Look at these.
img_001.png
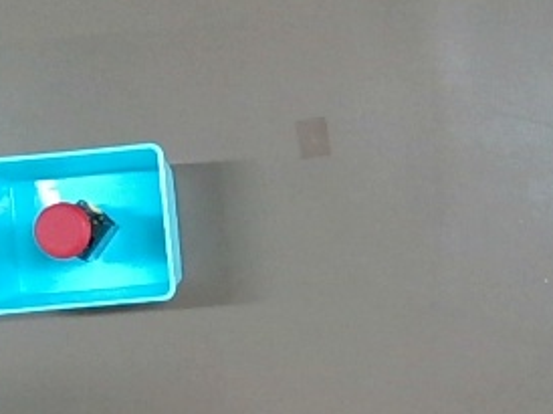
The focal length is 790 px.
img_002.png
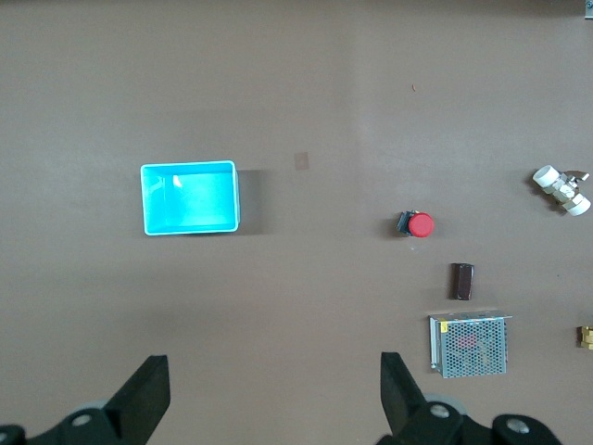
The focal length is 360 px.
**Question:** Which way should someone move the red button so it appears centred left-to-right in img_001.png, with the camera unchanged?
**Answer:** right

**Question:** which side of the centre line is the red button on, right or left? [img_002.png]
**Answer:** right

